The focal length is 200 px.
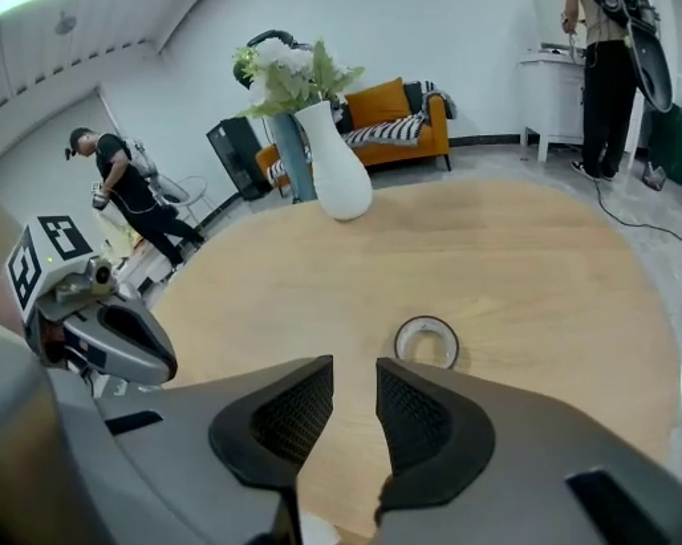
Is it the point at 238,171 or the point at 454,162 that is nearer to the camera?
the point at 454,162

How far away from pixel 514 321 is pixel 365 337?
148mm

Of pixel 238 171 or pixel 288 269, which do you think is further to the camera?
pixel 238 171

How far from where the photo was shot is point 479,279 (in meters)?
0.193

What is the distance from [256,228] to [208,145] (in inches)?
122.48

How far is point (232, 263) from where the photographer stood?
43.4cm

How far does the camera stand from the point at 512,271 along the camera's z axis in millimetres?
180

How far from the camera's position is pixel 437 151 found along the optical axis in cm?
114.4

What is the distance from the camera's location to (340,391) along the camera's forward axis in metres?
0.173

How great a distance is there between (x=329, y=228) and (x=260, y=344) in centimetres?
23.2

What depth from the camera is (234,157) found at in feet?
6.980

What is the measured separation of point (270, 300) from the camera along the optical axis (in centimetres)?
29.7

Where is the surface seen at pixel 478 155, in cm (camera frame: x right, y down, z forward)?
(113.6, -97.0, 130.6)

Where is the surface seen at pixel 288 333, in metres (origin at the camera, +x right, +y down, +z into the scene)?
(-0.065, 0.076, 0.242)

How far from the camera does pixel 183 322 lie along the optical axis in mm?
348

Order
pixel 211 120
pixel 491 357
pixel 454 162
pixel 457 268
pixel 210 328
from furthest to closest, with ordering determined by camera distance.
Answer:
pixel 211 120
pixel 454 162
pixel 210 328
pixel 457 268
pixel 491 357

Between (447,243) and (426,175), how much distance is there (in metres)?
1.381

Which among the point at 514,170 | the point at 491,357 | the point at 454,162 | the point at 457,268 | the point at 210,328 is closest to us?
the point at 491,357

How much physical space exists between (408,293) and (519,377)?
13.6cm

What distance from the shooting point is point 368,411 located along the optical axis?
15.3 cm

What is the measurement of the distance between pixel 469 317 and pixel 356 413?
0.448ft

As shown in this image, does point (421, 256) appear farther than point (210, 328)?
No

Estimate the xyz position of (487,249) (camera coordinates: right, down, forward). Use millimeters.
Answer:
(181, -27, 212)
